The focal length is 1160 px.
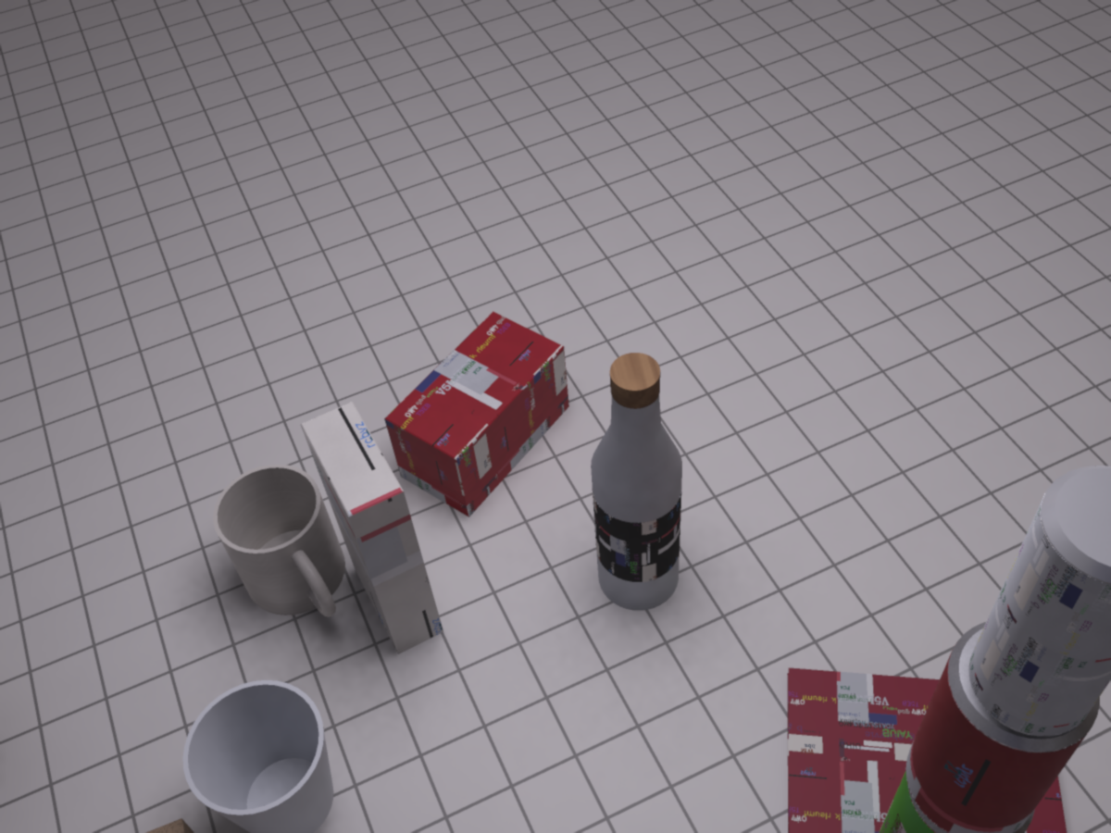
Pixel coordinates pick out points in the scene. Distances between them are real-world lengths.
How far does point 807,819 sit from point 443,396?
396mm

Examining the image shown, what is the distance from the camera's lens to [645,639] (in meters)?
0.830

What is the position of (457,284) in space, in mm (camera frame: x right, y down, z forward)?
(-91, -122, 1073)

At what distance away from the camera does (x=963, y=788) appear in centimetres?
55.7

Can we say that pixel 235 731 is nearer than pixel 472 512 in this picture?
Yes

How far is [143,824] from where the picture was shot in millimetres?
768

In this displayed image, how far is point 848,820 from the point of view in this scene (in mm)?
730

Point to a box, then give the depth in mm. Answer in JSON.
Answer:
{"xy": [374, 525], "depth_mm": 715}

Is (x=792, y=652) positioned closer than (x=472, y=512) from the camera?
Yes

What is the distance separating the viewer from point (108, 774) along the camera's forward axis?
2.596 ft

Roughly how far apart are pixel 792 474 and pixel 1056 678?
454 millimetres

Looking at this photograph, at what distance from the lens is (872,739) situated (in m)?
0.763

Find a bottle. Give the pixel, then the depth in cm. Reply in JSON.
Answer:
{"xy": [637, 491], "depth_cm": 73.4}

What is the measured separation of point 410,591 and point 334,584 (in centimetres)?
10.5

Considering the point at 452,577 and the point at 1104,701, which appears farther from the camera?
the point at 452,577

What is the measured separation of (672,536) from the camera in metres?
0.788

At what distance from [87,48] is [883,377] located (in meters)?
1.001

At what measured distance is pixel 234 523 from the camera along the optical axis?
85.1cm

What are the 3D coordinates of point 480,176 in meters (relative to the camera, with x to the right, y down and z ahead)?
(-0.076, -0.243, 1.170)
